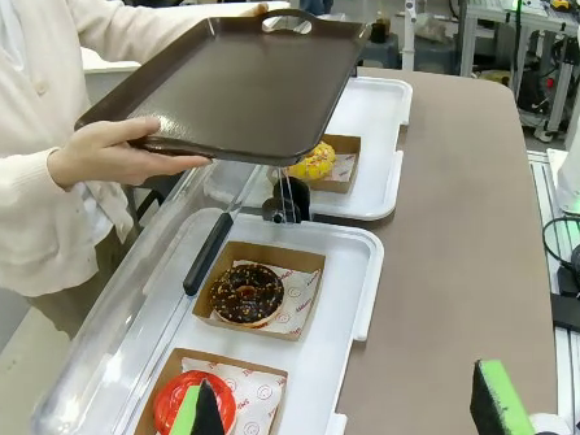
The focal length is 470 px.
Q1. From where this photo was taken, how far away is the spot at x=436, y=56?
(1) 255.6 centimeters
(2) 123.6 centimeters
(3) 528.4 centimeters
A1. (1) 255.6 centimeters

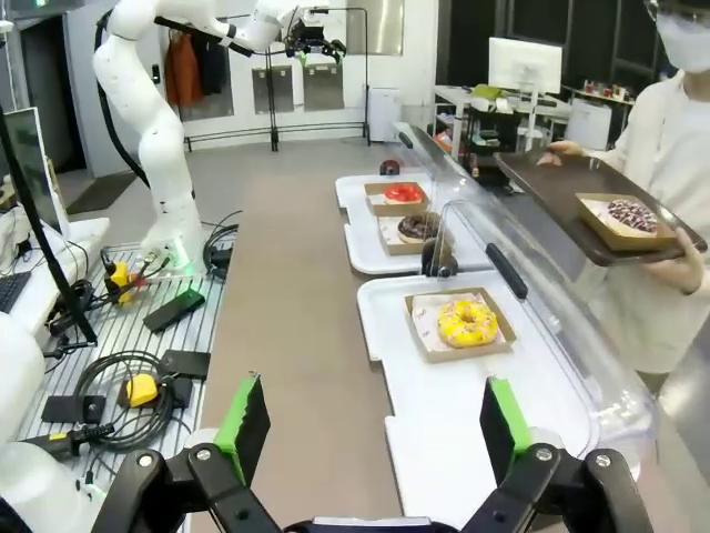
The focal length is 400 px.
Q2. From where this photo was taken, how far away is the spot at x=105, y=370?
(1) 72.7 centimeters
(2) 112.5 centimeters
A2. (1) 72.7 centimeters

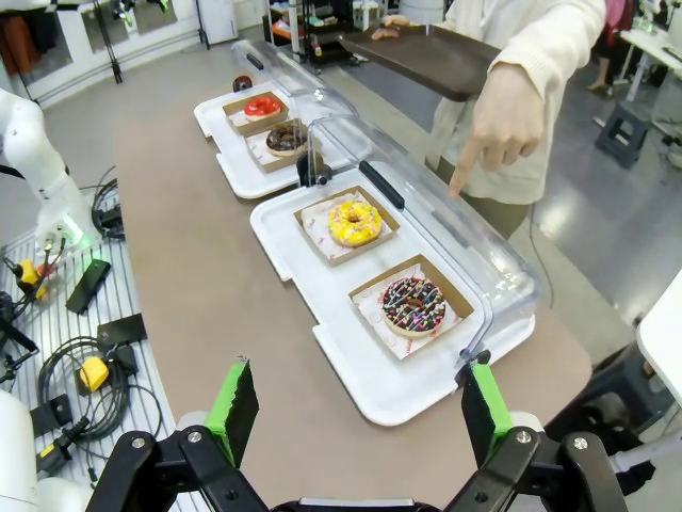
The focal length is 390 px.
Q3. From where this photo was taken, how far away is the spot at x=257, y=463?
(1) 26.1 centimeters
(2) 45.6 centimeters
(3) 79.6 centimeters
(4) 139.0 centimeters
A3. (2) 45.6 centimeters

